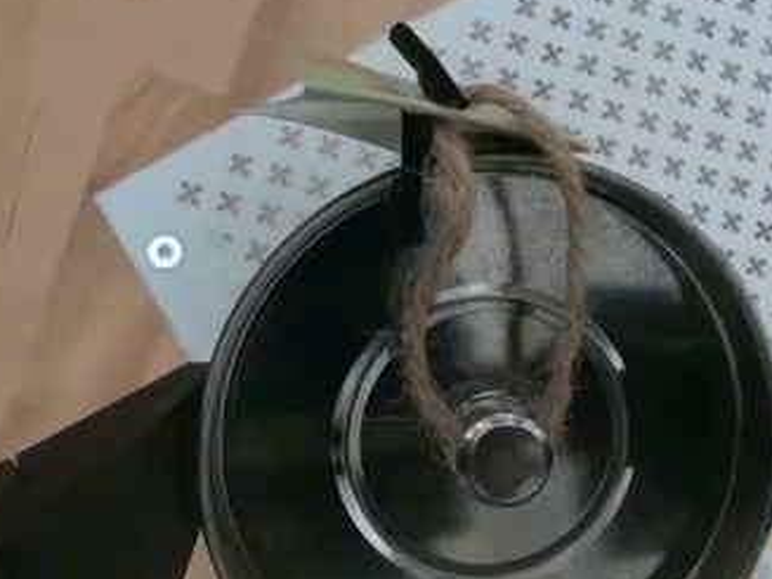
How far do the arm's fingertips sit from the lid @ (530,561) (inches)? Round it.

1

